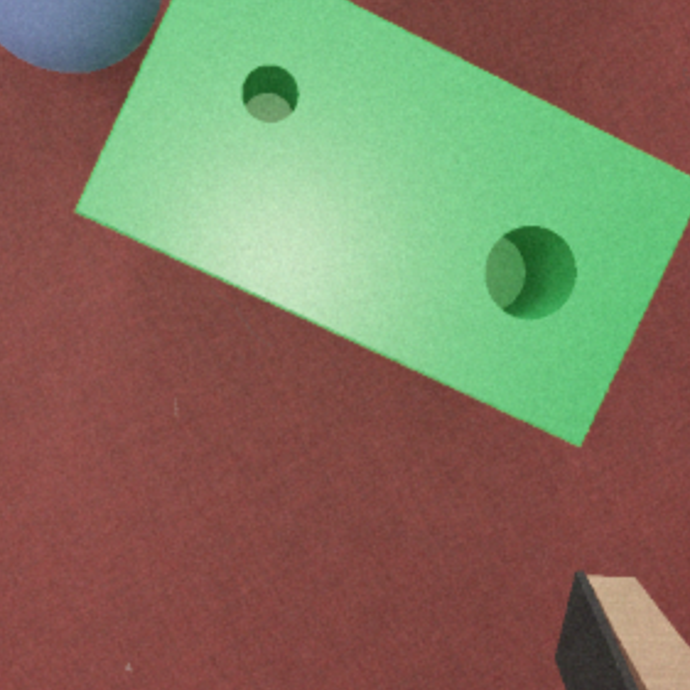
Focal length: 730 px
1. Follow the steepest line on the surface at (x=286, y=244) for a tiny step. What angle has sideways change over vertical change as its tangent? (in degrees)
90 degrees.
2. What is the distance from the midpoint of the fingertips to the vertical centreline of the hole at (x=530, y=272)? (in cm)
7.3 cm.
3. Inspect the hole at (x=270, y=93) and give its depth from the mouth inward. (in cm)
2.0 cm.
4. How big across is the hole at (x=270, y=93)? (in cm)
1.0 cm.
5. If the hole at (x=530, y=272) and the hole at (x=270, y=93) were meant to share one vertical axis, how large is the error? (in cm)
5.8 cm.
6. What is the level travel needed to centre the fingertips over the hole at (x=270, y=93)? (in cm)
7.9 cm.
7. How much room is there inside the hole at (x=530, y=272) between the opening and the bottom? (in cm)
2.6 cm.
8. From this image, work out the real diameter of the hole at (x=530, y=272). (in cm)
1.8 cm.
